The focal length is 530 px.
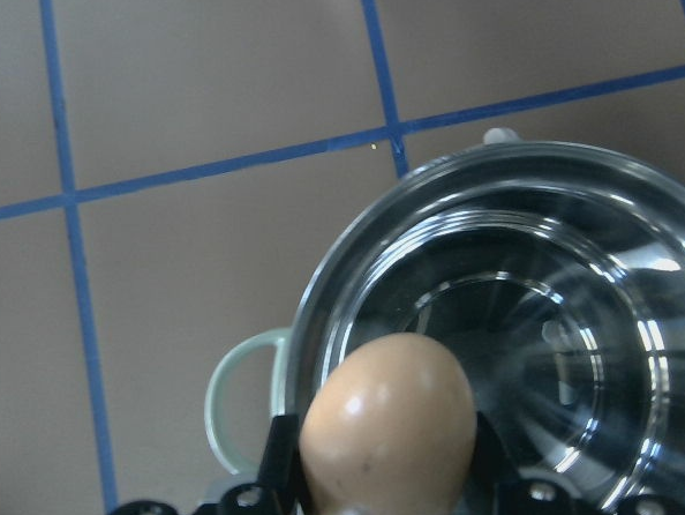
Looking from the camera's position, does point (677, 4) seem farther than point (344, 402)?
Yes

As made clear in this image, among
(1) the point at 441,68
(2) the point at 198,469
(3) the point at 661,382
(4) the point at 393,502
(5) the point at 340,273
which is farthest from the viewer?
(1) the point at 441,68

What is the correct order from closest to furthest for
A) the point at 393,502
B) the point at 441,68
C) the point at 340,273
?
the point at 393,502 → the point at 340,273 → the point at 441,68

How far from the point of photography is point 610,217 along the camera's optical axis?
276 mm

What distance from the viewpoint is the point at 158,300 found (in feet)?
1.246

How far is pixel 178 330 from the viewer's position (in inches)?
14.85

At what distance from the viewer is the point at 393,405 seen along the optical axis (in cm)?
13.0

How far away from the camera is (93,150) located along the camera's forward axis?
1.293 ft

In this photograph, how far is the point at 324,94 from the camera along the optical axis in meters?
0.396

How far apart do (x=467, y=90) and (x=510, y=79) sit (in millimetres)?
33

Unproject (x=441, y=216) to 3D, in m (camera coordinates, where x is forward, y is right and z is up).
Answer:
(0.283, 0.052, 0.022)

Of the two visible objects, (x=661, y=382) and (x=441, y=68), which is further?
(x=441, y=68)

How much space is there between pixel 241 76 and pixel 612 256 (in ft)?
0.927

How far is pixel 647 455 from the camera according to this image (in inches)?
11.76

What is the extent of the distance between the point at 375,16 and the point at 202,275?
0.233 metres

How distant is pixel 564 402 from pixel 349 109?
0.809ft

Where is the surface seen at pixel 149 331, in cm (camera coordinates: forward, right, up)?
(37.7, -13.7, -5.3)

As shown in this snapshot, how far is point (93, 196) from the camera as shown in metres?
0.390

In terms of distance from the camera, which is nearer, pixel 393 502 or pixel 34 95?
pixel 393 502

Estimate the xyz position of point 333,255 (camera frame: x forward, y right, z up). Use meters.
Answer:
(0.253, -0.004, 0.001)

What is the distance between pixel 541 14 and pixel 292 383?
0.334 metres

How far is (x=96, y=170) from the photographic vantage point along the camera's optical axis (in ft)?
1.287

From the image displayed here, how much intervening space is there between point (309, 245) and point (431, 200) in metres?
0.136
